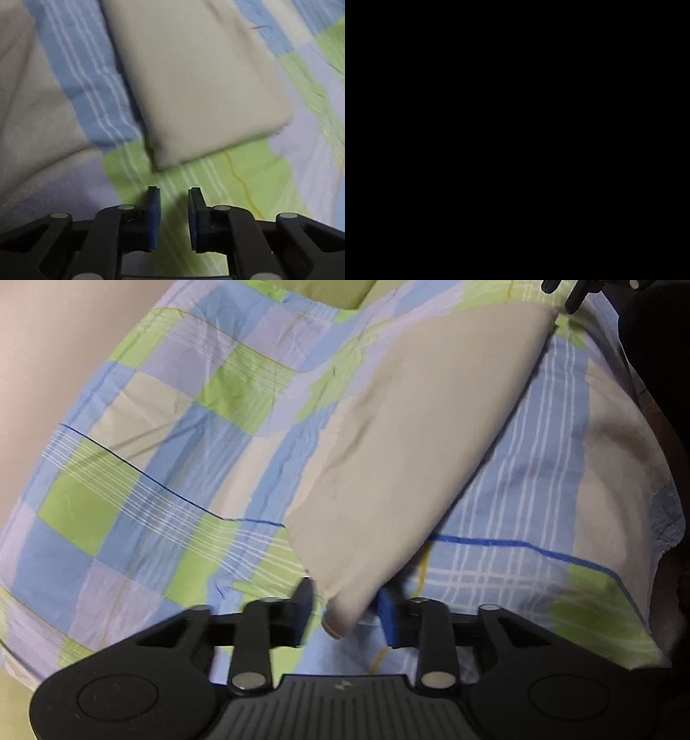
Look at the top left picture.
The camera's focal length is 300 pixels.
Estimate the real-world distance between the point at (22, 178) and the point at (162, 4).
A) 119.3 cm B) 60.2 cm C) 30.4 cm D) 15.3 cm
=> D
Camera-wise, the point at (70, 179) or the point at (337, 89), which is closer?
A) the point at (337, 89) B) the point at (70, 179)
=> B
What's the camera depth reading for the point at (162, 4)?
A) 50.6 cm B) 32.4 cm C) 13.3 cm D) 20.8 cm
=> D
